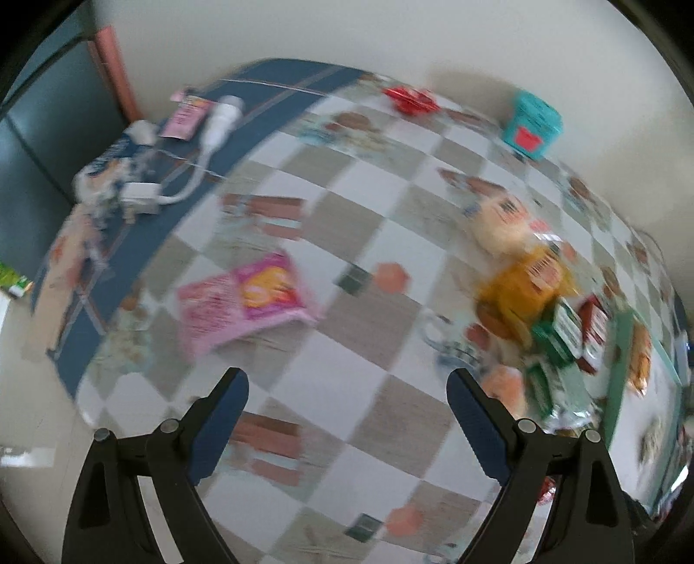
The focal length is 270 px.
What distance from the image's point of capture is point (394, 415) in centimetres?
18.1

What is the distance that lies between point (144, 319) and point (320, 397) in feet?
0.586

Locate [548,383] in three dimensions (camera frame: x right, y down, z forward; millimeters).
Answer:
(165, 70, 163)

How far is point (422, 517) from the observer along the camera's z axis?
5.89 inches

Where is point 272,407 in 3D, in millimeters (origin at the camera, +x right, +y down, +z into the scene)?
(-54, 81, 180)

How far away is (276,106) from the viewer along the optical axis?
1.033 feet

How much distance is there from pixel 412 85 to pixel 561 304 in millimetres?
436

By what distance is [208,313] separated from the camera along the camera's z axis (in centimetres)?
16.7

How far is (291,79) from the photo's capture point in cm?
35.7

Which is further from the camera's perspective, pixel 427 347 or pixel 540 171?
pixel 540 171

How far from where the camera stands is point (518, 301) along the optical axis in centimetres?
18.1

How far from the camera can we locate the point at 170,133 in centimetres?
26.6

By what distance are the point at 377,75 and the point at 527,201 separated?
1.137ft

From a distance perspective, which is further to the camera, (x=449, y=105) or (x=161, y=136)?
(x=449, y=105)

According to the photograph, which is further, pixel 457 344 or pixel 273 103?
pixel 273 103

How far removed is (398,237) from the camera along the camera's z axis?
0.769 ft

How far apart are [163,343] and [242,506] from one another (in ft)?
0.499

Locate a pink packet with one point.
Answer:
[247,304]
